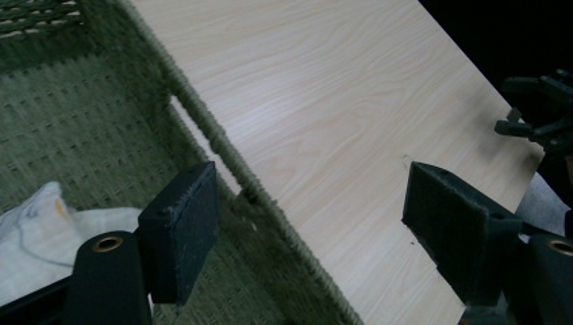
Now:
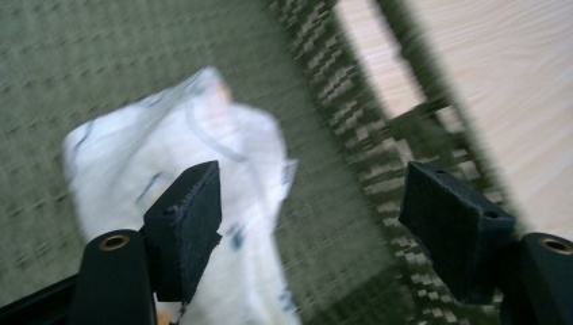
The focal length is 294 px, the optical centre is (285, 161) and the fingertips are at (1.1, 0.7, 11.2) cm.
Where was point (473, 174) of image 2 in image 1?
[288, 249]
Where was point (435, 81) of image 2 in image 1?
[240, 173]
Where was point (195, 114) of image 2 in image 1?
[31, 237]
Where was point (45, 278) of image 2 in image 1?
out of view
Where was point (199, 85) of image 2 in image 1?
[35, 207]
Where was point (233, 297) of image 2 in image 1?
out of view
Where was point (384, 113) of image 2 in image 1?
[229, 194]
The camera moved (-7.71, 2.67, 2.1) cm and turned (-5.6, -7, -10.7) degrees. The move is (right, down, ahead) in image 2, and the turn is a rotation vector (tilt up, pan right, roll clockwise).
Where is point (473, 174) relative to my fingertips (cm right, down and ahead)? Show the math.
Same point in image 1: (288, 249)
Lens distortion: small
Without the rotation = (288, 249) rotated by (5.6, 7, 10.7) degrees = (310, 221)
Parallax in x = 310 - 473 = -163 px
Pixels from centre = 310 - 285 = 25 px
Depth = (focal length * move right - pixels from centre * move ahead) / parallax = (294 * (-7.71) - 25 * 2.1) / (-163) = (-2266.74 - 52.5) / (-163) = -2319.24 / (-163) = 14.2 cm
Right of the camera = (x - centre x) * depth / focal length = (473 - 285) * 14.2 / 294 = 9.1 cm
Down from the camera = (y - centre y) * depth / focal length = (174 - 161) * 14.2 / 294 = 0.6 cm
From the fingertips = (right, down, depth) - fingertips = (9.1, 0.6, 14.2) - (1.1, 0.7, 11.2) = (8.0, -0.1, 3.0) cm
Between the fingers? no
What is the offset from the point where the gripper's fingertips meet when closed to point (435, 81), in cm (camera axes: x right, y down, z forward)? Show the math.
Same point in image 1: (240, 173)
Lens distortion: small
Without the rotation = (240, 173) rotated by (5.6, 7, 10.7) degrees = (277, 139)
Parallax in x = 277 - 435 = -158 px
Pixels from centre = 277 - 285 = -8 px
Depth = (focal length * move right - pixels from centre * move ahead) / parallax = (294 * (-7.71) - (-8) * 2.1) / (-158) = (-2266.74 - (-16.8)) / (-158) = -2249.94 / (-158) = 14.2 cm
Right of the camera ~ 7.4 cm
Down from the camera ~ -3.9 cm
From the fingertips = (right, down, depth) - fingertips = (7.4, -3.9, 14.2) - (1.1, 0.7, 11.2) = (6.3, -4.6, 3.0) cm
Between the fingers? no
